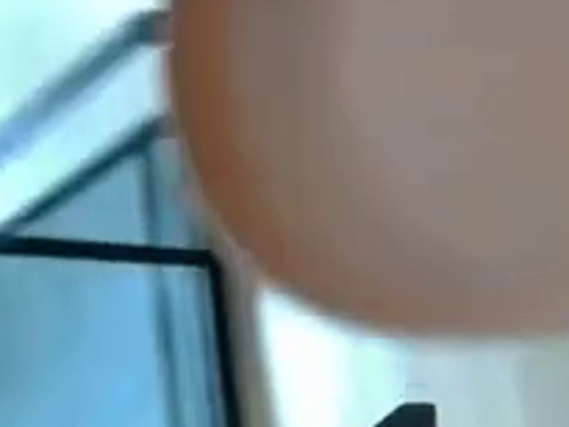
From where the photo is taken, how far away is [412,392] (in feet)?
1.397

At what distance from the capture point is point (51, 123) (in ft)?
1.325

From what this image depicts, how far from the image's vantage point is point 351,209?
0.695 ft

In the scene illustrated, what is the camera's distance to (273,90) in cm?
24.1

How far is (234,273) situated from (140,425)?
71.48 inches

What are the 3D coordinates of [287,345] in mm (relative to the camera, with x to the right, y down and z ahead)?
(3, 73, 500)

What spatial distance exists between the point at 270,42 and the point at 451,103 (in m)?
0.061

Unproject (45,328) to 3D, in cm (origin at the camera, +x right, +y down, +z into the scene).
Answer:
(-65.2, 33.2, 271.1)

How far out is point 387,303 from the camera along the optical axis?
0.607 ft

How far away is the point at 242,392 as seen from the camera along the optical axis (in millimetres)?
523

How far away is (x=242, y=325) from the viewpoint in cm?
53.2

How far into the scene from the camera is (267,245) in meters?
0.215

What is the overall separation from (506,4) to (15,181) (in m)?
0.283

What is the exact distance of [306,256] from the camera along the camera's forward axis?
0.207 meters

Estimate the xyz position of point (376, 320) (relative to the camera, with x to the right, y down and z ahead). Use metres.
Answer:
(0.019, 0.022, 0.183)
